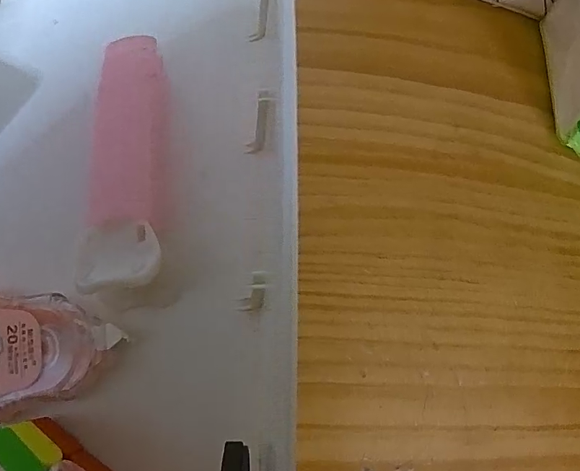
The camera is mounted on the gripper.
Operator: Report the point-to-point distance between the spot at x=50, y=430 and the spot at x=485, y=185. Measure in cm.
Robot: 19.8 centimetres
Operator: Report the point-to-point distance between the spot at x=469, y=355 and the spot at x=397, y=125. Measure in cm.
Robot: 10.2 centimetres
Operator: Report the point-to-point distance between the spot at x=117, y=431 and the spot at x=69, y=340. Measure in cm.
Robot: 3.6 centimetres
